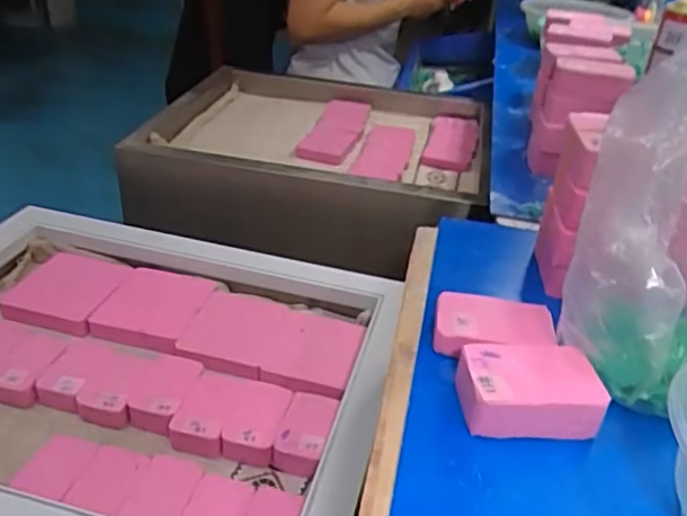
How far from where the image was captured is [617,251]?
1.010 feet

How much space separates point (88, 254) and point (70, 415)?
245 millimetres

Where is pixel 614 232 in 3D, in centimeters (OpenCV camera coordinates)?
(13.2, -1.2, 31.0)

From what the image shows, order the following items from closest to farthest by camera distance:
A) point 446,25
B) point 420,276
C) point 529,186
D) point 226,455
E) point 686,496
1. point 686,496
2. point 420,276
3. point 226,455
4. point 529,186
5. point 446,25

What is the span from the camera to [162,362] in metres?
0.623

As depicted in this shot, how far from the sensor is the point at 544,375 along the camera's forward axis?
34.1 cm

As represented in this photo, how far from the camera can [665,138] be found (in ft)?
0.945

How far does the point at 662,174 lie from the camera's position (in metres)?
0.291

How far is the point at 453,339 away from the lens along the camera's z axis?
381mm

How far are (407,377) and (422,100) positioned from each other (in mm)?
814

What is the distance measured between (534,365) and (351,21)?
105.2 cm

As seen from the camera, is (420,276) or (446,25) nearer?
(420,276)

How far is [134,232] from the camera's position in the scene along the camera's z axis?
76.8 centimetres

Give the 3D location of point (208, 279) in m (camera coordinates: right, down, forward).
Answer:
(-0.158, 0.026, 0.746)

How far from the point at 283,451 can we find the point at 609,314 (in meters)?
0.315

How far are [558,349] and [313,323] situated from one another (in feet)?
1.193

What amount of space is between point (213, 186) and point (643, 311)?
2.104 ft

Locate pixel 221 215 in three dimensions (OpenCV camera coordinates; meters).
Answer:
(-0.173, -0.060, 0.899)

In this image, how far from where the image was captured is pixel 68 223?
2.539ft

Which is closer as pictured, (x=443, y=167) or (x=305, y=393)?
(x=305, y=393)

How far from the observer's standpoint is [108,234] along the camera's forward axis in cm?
76.5

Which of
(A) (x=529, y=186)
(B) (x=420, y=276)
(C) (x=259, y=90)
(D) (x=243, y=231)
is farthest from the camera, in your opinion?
(C) (x=259, y=90)

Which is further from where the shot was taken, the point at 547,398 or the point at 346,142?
the point at 346,142
